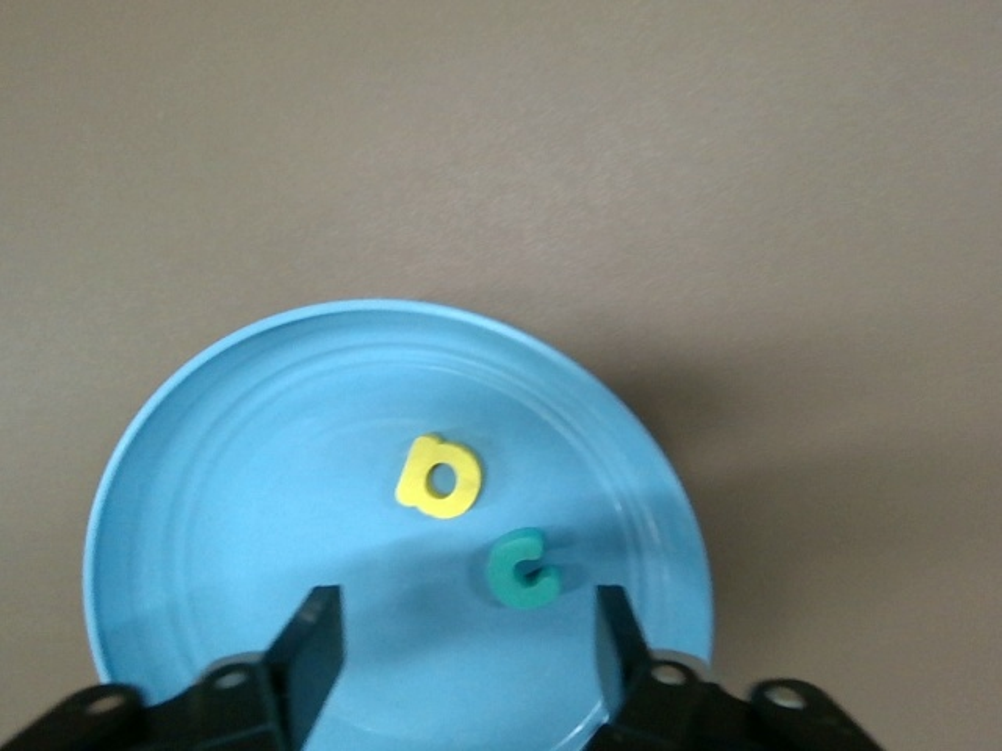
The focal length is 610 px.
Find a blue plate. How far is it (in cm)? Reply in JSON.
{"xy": [245, 493], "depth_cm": 20.2}
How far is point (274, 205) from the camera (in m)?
0.20
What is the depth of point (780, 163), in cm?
18.4
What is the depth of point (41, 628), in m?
0.22
